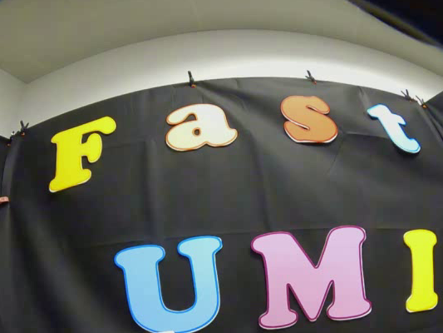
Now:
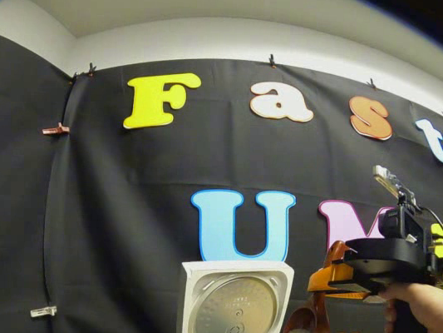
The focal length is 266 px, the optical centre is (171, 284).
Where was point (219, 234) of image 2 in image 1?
[146, 293]
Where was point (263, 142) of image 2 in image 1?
[183, 181]
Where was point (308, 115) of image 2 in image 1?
[231, 135]
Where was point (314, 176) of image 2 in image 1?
[243, 207]
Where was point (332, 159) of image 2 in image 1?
[262, 182]
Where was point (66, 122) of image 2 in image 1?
[4, 191]
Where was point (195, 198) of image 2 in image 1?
[118, 258]
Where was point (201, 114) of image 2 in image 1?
[117, 163]
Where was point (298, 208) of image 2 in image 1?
[228, 250]
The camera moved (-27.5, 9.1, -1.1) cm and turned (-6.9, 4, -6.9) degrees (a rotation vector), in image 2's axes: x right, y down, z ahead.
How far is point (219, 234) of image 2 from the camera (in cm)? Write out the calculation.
In image 1: (146, 293)
Lens distortion: too large to triangulate
Depth ≈ 79.4 cm
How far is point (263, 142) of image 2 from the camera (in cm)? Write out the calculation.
In image 1: (183, 181)
Lens distortion: too large to triangulate
Depth ≈ 72.2 cm
